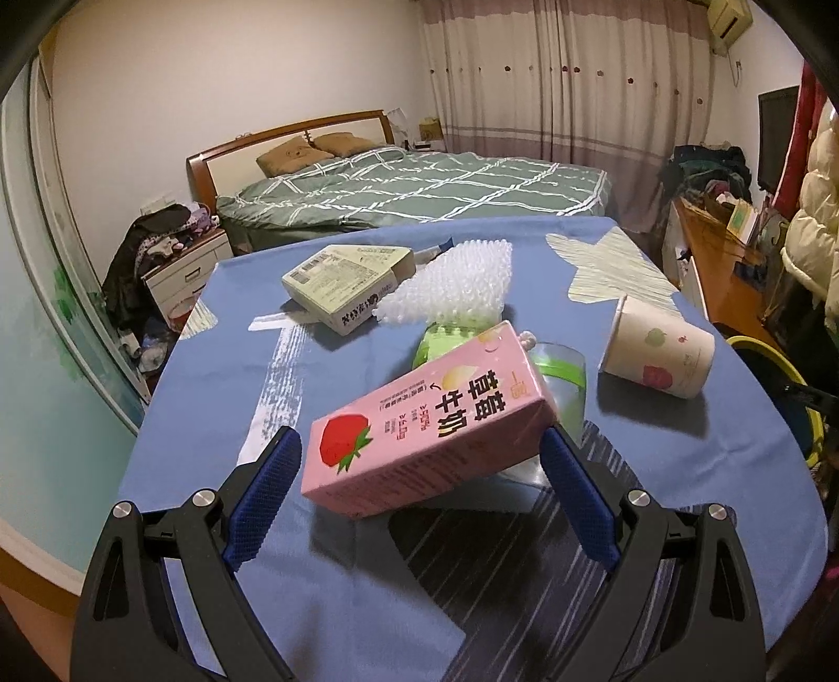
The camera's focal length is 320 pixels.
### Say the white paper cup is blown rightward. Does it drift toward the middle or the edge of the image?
the edge

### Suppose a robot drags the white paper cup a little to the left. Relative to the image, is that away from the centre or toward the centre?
toward the centre

